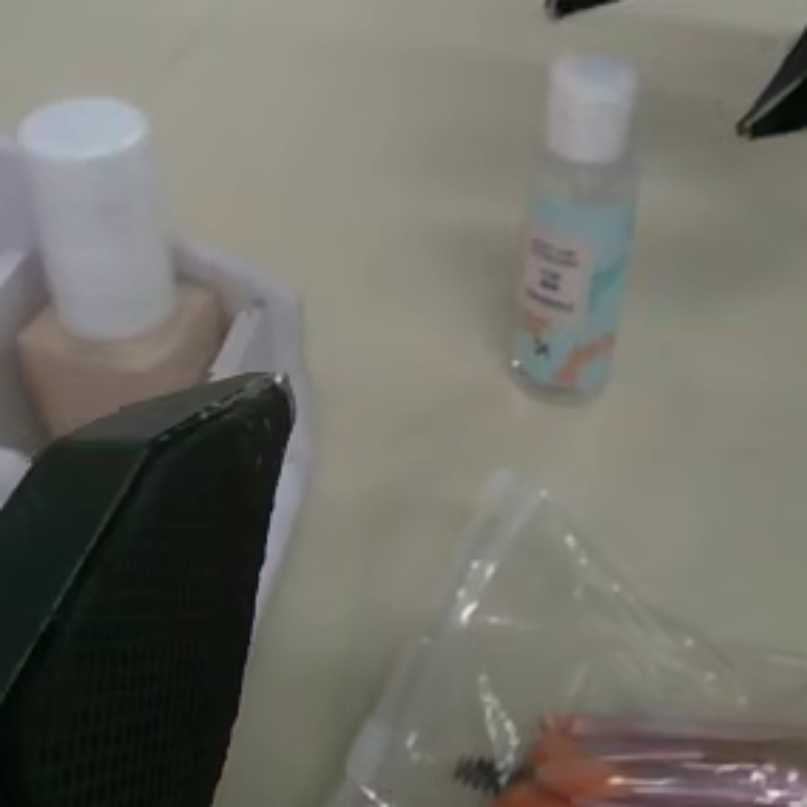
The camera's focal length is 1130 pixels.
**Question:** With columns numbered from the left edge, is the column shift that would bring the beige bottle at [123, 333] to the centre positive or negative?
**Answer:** positive

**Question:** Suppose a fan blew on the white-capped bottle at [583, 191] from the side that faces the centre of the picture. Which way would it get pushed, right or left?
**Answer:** right

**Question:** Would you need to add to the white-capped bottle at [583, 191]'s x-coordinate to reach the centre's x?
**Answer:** no

